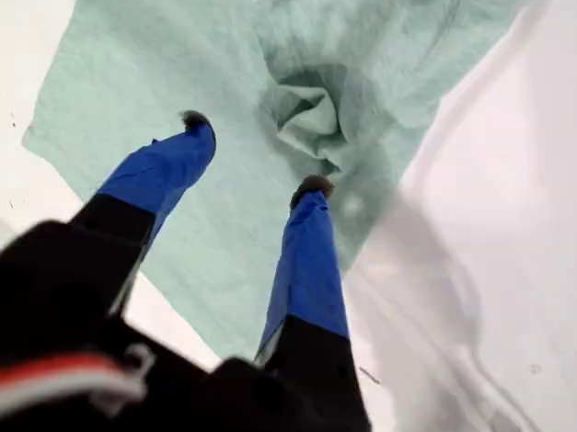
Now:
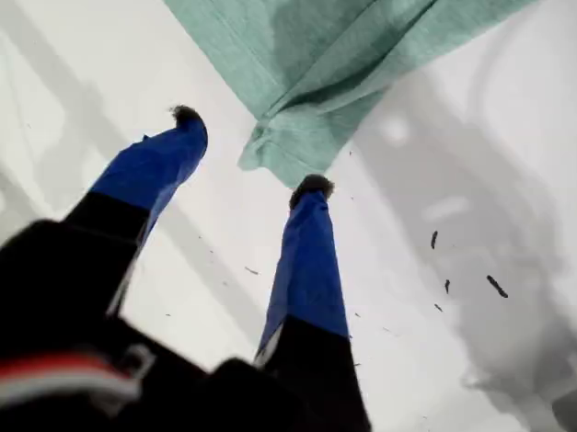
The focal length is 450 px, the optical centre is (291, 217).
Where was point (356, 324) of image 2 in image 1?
hidden
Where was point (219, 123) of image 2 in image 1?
[158, 278]
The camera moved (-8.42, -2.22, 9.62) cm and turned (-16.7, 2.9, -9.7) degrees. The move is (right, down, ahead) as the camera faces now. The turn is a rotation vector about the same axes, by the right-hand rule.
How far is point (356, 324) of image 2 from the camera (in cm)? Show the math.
Match in image 1: hidden, so can't triangulate
Depth ≈ 29.9 cm
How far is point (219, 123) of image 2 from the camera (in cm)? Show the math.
Match in image 1: (158, 278)
Lens distortion: small
Corrected for the turn = (158, 278) rotated by (16.7, -2.9, 9.7) degrees = (134, 120)
Shift in x = 134 − 219 = -85 px
Pixels from centre = 134 − 291 = -157 px
Depth = (focal length × move right − pixels from centre × move ahead) / shift = (450 × (-8.42) − (-157) × 9.62) / (-85) = (-3789 − (-1510.34)) / (-85) = -2278.66 / (-85) = 26.8 cm
